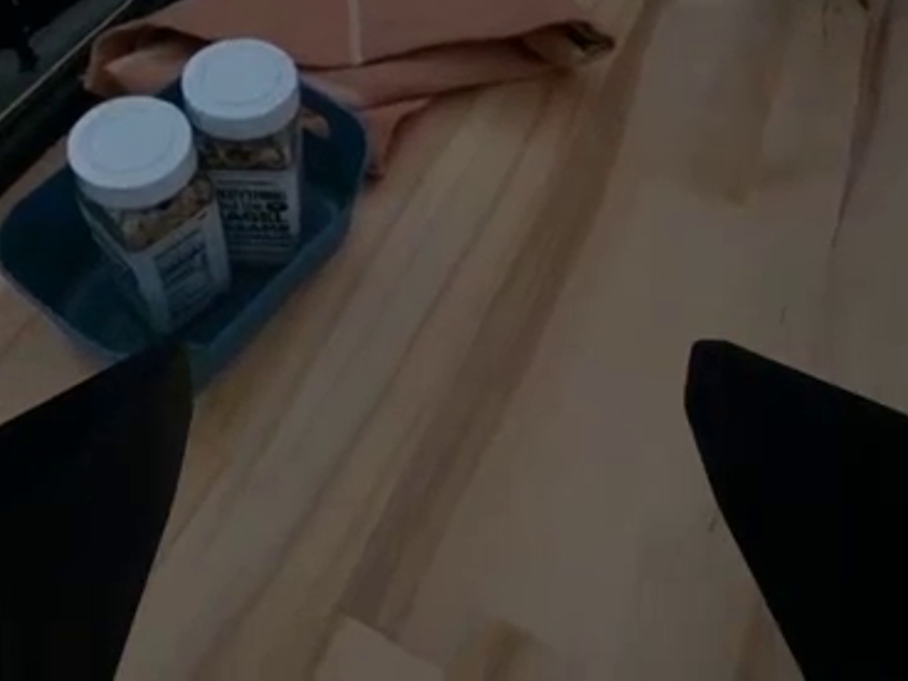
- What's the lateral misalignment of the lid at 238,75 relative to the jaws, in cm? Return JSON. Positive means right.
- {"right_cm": -6.3}
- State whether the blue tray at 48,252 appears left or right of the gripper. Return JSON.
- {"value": "left"}
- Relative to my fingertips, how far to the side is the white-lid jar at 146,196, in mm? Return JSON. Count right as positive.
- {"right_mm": -91}
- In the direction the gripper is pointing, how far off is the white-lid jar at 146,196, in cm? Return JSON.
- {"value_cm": 17.5}
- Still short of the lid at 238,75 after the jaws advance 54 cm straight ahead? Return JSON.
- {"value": false}
